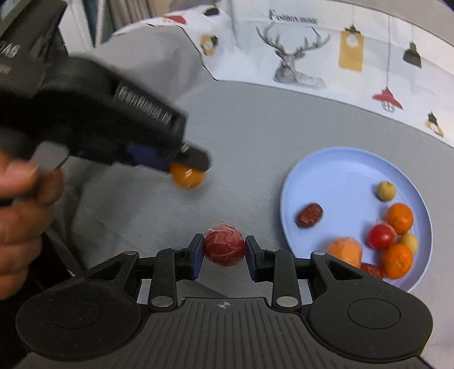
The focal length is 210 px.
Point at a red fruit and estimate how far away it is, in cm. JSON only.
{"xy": [224, 247], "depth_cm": 13.1}
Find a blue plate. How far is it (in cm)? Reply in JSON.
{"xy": [339, 178], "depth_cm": 24.7}
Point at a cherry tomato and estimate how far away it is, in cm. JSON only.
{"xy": [382, 236], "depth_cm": 17.2}
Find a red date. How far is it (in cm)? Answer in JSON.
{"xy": [311, 214], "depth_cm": 20.9}
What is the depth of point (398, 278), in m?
0.151
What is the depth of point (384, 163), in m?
0.228
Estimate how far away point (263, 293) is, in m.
0.185
